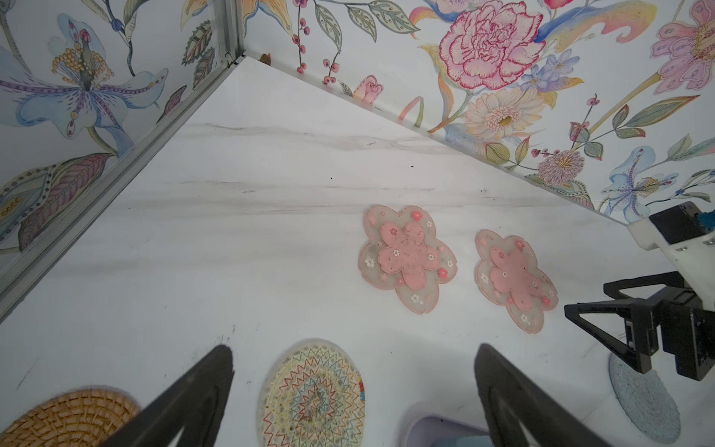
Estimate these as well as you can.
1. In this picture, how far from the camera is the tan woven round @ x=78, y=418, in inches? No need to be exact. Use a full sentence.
Looking through the camera, the tan woven round @ x=78, y=418 is about 8 inches away.
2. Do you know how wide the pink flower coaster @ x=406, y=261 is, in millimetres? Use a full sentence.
The real width of the pink flower coaster @ x=406, y=261 is roughly 144 millimetres.
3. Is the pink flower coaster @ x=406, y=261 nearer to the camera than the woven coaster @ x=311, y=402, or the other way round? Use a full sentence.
Of the woven coaster @ x=311, y=402 and the pink flower coaster @ x=406, y=261, the one in front from the camera's view is the woven coaster.
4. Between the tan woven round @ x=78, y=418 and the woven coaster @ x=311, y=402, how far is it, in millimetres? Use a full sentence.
As the crow flies, the woven coaster @ x=311, y=402 to the tan woven round @ x=78, y=418 is 182 millimetres.
